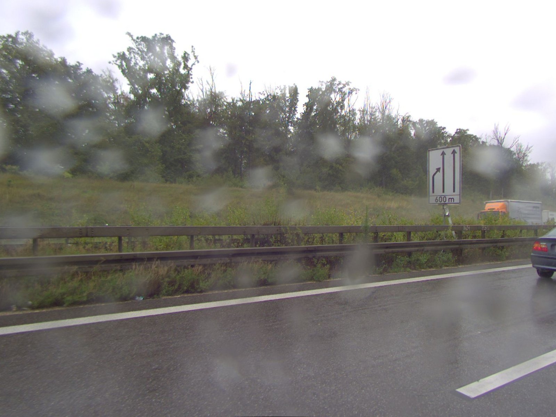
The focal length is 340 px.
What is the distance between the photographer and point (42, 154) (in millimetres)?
42624

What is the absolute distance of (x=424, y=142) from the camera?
41.9 ft

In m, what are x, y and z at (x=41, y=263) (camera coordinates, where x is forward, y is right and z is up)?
(5.43, -3.79, -0.84)

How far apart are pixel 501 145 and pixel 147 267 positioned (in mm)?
11507

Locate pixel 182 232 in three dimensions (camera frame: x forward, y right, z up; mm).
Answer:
(6781, -1908, -466)

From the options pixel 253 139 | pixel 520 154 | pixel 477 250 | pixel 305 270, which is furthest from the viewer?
pixel 253 139

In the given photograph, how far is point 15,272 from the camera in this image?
17.1 feet

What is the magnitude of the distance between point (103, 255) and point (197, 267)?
174cm

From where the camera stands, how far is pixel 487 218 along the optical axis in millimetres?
11895

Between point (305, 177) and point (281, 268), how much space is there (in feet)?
178

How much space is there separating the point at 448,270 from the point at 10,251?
9.79 meters

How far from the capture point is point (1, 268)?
17.0 ft

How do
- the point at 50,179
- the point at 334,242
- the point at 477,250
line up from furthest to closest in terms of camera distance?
the point at 50,179, the point at 477,250, the point at 334,242

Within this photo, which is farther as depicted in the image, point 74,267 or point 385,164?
point 385,164

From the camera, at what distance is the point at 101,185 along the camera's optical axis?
33.1 meters

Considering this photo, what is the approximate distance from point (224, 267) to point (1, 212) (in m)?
26.3

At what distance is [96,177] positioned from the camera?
34.8m

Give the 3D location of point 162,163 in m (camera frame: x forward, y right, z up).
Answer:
(45.66, -15.49, 5.72)

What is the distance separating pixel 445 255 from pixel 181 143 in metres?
43.6

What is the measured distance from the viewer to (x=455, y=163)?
39.8 ft

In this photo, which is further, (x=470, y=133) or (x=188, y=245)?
(x=470, y=133)

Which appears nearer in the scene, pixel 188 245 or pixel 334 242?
pixel 188 245

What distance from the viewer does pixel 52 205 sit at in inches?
1073
